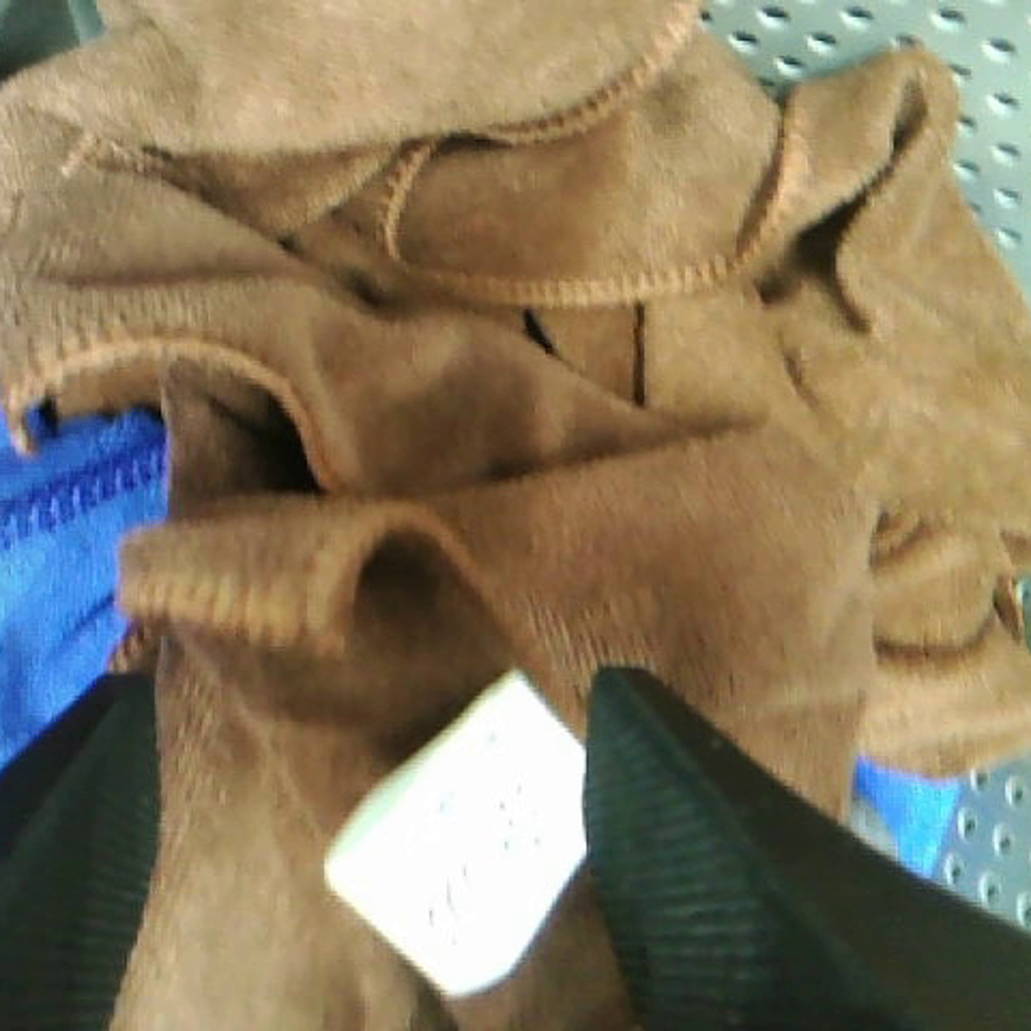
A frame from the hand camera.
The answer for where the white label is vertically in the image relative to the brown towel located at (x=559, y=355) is down.
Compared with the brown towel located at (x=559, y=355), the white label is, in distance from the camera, closer.
